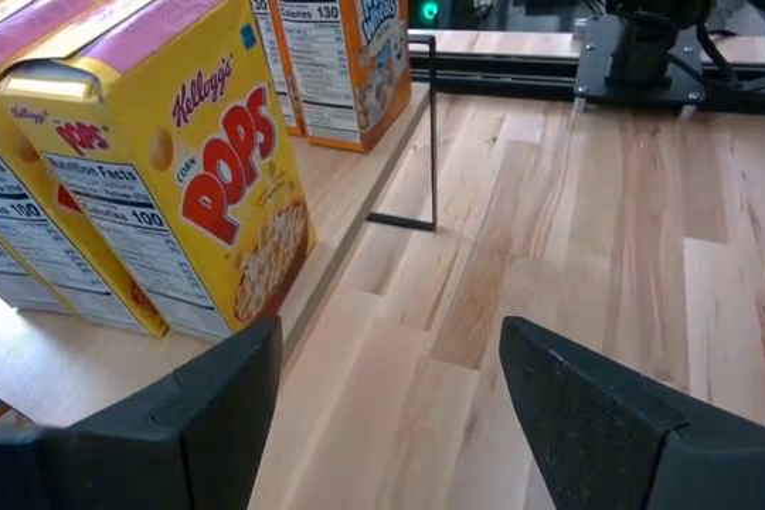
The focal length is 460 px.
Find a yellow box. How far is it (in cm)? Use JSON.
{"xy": [159, 136], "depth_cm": 12.7}
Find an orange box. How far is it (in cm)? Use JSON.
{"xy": [344, 33], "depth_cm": 22.5}
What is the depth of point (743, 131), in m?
0.47
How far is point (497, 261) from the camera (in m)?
0.40
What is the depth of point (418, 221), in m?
0.44
